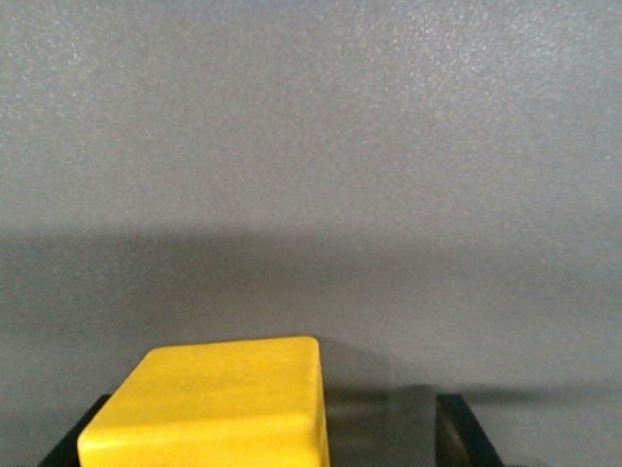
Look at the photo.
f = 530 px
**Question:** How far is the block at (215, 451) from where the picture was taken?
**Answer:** It's 10.3 cm away.

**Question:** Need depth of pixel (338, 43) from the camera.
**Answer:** The depth is 14.2 cm.

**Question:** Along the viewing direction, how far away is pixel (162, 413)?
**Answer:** The depth is 11.1 cm.

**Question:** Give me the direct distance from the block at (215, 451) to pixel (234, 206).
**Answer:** 6.8 cm or so.

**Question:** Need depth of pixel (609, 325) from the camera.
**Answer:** It's roughly 15.4 cm from the lens.

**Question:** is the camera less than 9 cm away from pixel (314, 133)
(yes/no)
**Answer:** No.

